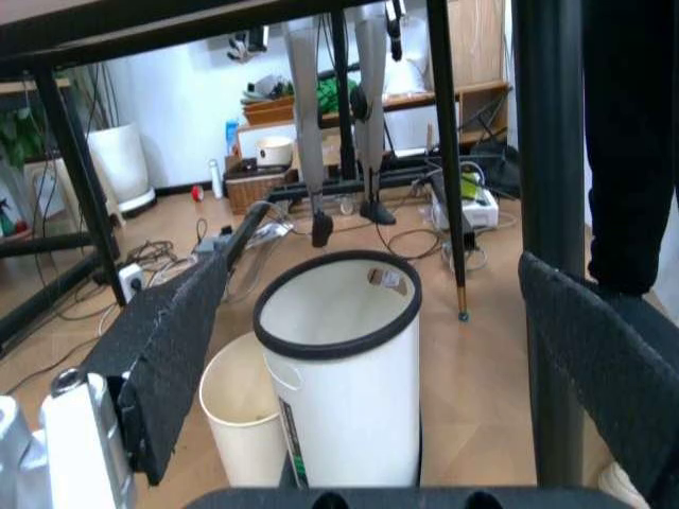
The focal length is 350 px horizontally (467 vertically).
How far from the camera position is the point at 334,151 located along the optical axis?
79.85 inches

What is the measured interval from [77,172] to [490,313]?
1.398 metres

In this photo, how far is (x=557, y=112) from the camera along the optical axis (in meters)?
0.262

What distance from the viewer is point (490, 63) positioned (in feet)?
6.761

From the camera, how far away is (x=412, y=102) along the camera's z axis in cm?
217.7

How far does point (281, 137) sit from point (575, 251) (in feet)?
7.136

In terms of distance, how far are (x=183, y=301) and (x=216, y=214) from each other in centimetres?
239.4

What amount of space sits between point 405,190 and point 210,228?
3.980ft

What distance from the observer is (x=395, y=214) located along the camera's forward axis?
189.4 centimetres

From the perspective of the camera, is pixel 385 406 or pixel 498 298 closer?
pixel 385 406

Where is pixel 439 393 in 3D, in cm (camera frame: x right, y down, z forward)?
(27.0, 27.6, 89.8)

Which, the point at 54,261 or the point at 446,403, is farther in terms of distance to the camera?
the point at 54,261

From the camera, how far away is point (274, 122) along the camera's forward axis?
232.8cm

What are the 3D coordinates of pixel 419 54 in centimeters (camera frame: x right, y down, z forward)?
(57.1, -103.8, 236.9)

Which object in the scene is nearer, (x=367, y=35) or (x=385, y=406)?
(x=385, y=406)

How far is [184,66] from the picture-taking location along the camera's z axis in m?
2.612

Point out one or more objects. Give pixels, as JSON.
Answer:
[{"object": "cream bin", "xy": [244, 418]}]

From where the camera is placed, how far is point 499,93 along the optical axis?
215.5cm
